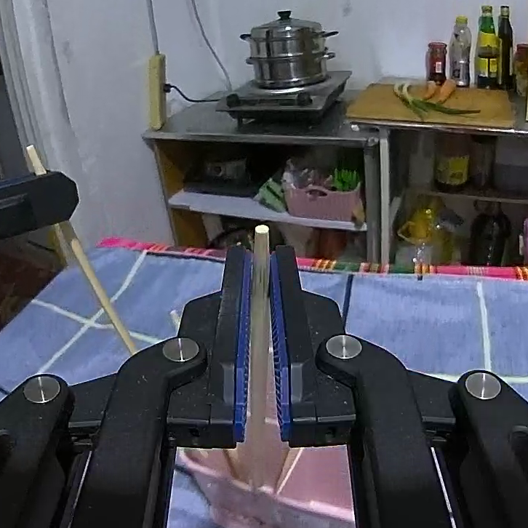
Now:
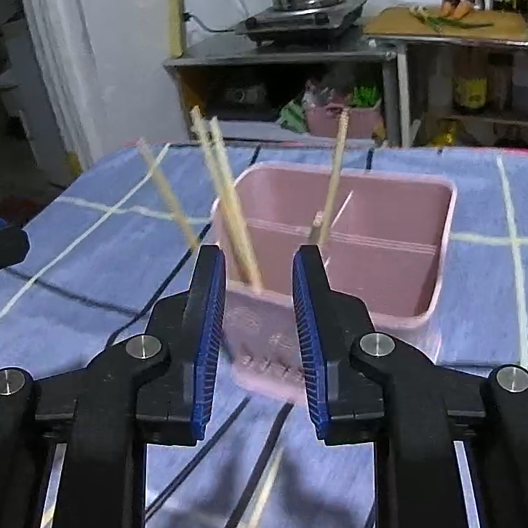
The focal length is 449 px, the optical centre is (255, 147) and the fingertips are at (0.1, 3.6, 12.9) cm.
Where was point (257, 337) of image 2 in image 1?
[236, 502]
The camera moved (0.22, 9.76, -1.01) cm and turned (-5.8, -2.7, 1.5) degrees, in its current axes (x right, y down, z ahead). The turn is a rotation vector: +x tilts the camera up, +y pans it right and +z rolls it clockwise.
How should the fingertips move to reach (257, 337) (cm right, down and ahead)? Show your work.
Match in image 1: (236, 502)
Lens distortion: too large to triangulate
Estimated depth ≈ 27.4 cm
Right of the camera ≈ 0.1 cm
Down from the camera ≈ 12.3 cm
From the fingertips = (right, down, depth) - fingertips = (0.1, 12.3, 27.4) - (0.1, 3.6, 12.9) = (0.0, 8.7, 14.5) cm
Between the fingers? no
